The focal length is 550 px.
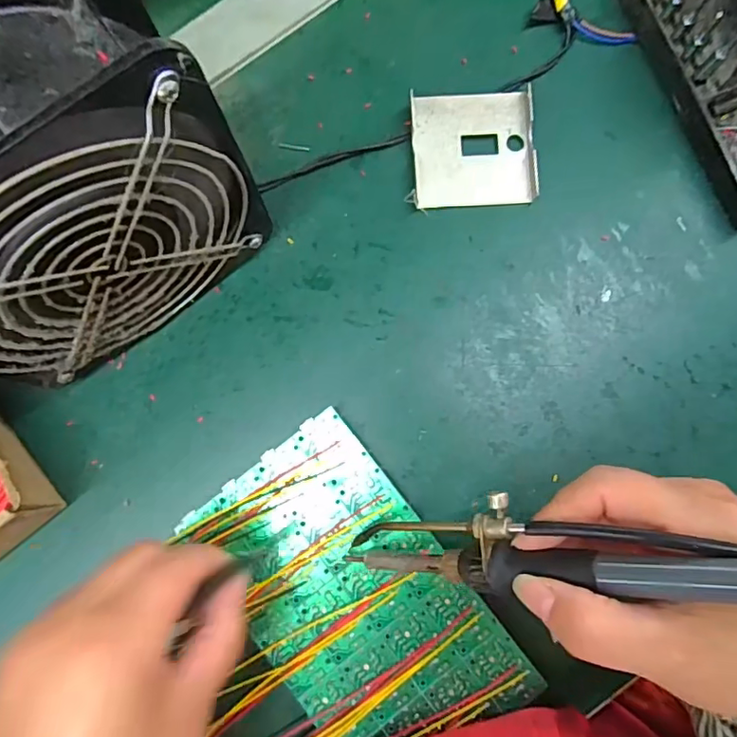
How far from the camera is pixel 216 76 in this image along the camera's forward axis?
33.6 centimetres

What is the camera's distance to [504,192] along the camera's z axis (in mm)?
321

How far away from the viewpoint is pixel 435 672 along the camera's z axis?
26.5 centimetres

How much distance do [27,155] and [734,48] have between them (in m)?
0.329

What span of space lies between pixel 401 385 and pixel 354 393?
1.05 inches

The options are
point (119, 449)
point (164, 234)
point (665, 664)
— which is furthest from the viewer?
point (119, 449)

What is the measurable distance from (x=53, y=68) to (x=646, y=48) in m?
0.317

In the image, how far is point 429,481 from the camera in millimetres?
297

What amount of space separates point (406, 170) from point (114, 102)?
18.2cm

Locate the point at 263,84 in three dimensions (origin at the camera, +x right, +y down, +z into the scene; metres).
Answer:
(-0.062, -0.166, 0.339)

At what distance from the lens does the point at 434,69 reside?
338 mm

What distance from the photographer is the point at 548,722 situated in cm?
23.7

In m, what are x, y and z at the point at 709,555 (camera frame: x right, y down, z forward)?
(0.111, 0.061, 0.175)

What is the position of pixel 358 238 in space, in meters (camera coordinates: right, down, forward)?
(-0.006, -0.073, 0.321)

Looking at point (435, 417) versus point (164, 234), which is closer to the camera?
point (164, 234)

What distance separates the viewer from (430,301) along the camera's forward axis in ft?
1.023

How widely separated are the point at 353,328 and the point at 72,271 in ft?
0.461

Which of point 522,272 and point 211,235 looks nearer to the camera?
point 211,235

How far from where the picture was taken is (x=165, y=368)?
309 millimetres

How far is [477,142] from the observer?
0.326m

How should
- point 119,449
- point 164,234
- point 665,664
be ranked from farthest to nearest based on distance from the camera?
point 119,449
point 164,234
point 665,664

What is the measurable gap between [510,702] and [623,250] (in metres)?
0.249
